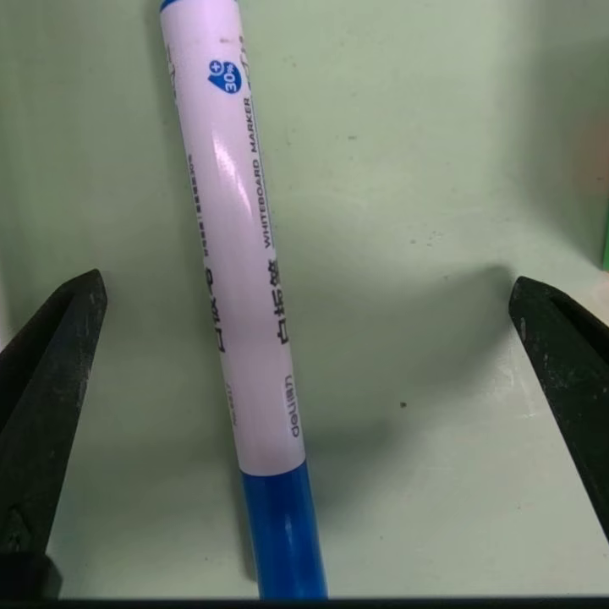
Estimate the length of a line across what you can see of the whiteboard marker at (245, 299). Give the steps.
Real size ≈ 1.5 cm
Opposite edges: (210, 305), (281, 294)
Size in pixels = √((281 − 210)² + (305 − 294)²) = 72 px
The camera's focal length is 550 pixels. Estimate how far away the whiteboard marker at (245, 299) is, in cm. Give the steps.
Depth = focal length × real size ÷ size in pixels = 550 × 1.5 ÷ 72 = 11.5 cm
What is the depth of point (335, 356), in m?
0.133
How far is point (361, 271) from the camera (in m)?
0.130
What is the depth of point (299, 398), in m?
0.135
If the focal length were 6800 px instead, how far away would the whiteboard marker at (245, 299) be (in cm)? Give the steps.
Depth = focal length × real size ÷ size in pixels = 6800 × 1.5 ÷ 72 = 141.7 cm
